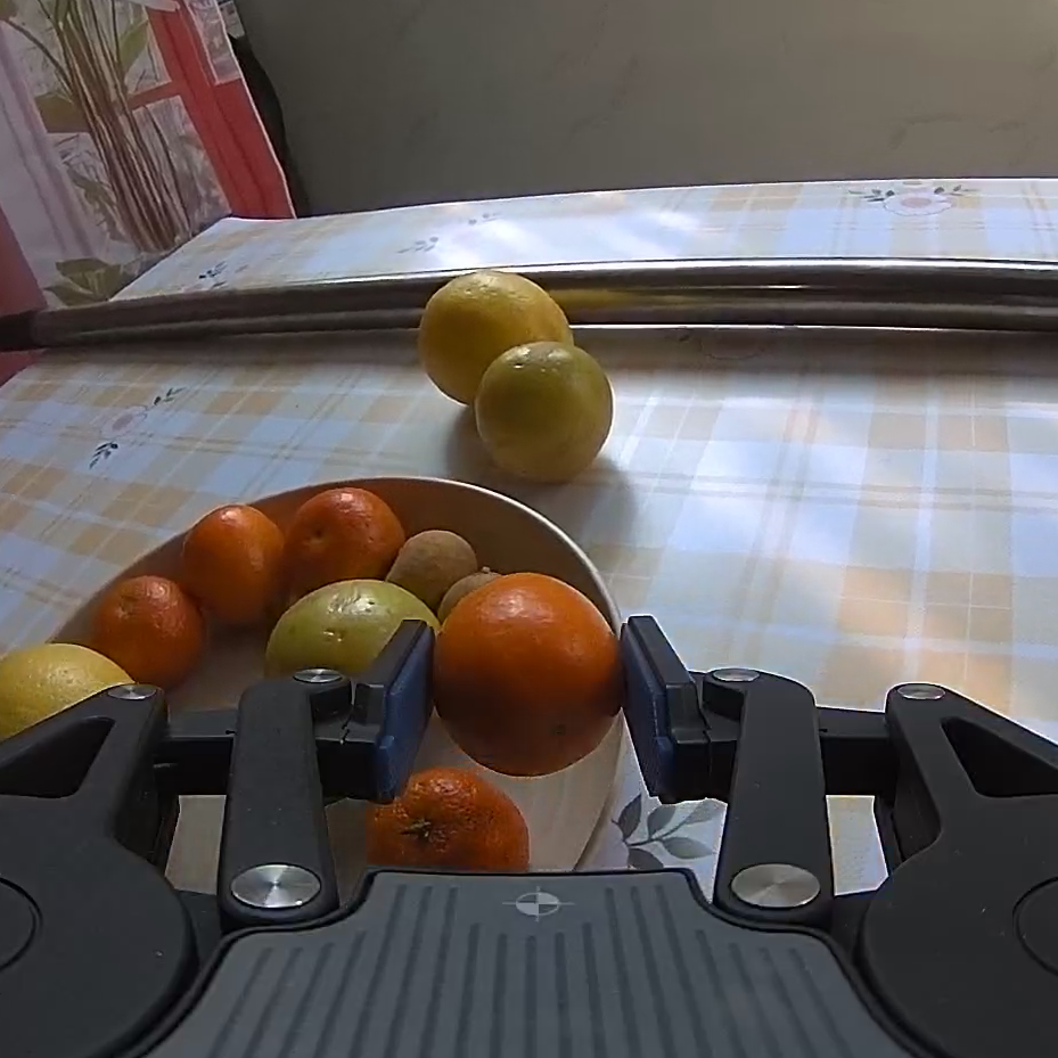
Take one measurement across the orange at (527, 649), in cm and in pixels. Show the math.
Actual size ~ 3.3 cm
Opposite edges: (527, 573), (527, 777)
Apparent size = 777 - 573 = 204 px
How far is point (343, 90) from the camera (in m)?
1.671
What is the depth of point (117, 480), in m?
0.384
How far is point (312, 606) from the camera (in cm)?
20.5
